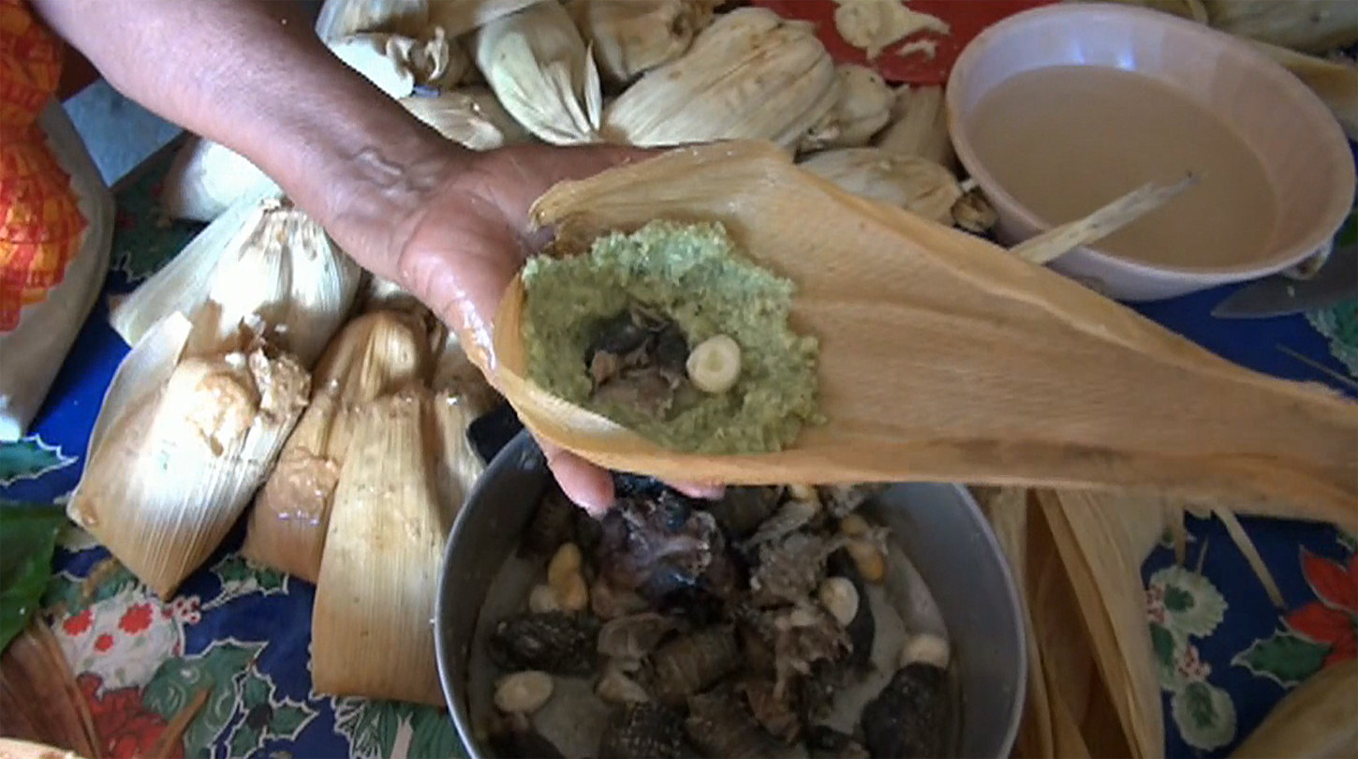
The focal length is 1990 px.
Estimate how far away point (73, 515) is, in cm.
82.1
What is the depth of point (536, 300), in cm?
70.7
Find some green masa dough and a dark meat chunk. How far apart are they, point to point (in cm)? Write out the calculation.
Green masa dough: at (700, 312), depth: about 73.1 cm
Dark meat chunk: at (546, 643), depth: about 78.3 cm
Offset in the image plane: about 14.1 cm
Depth offset = 78.3 - 73.1 = 5.2 cm
Straight-line distance = sqrt(offset in the image plane^2 + depth offset^2) = sqrt(14.1^2 + 5.2^2) = 15.0 cm
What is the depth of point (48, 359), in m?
0.869
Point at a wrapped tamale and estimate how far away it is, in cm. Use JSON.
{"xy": [328, 436], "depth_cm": 83.0}
